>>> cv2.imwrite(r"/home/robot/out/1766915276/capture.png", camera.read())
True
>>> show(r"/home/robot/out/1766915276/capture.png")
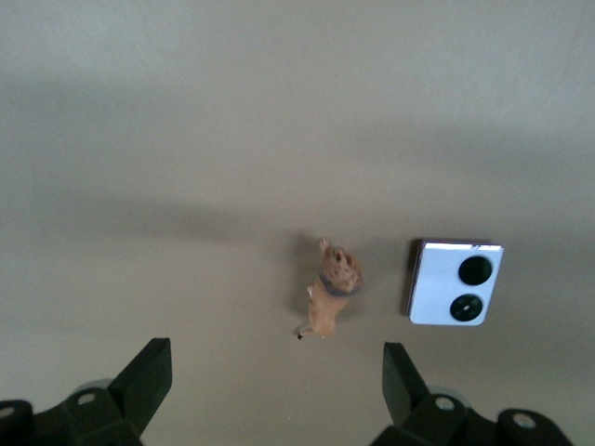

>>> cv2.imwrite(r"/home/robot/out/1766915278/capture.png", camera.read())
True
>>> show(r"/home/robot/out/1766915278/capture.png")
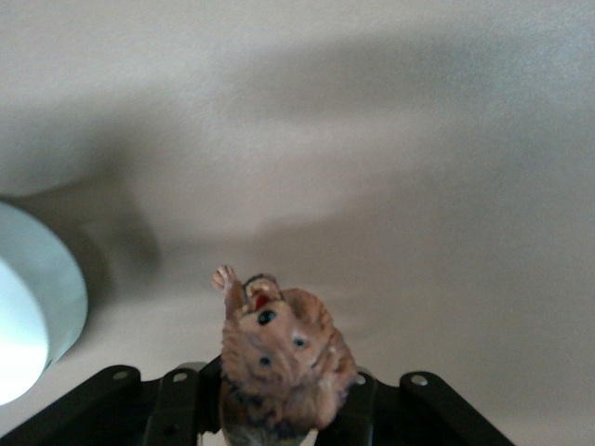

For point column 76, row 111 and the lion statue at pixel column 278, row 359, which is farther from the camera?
Point column 76, row 111.
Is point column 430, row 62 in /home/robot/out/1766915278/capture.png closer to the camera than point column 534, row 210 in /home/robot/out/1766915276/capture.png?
Yep.
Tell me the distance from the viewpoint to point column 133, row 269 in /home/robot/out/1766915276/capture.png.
~34.3 centimeters.
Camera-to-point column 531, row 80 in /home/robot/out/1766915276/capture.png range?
~28.0 centimeters.
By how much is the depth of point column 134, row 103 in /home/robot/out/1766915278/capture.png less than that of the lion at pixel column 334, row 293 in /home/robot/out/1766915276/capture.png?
9.1 centimeters.
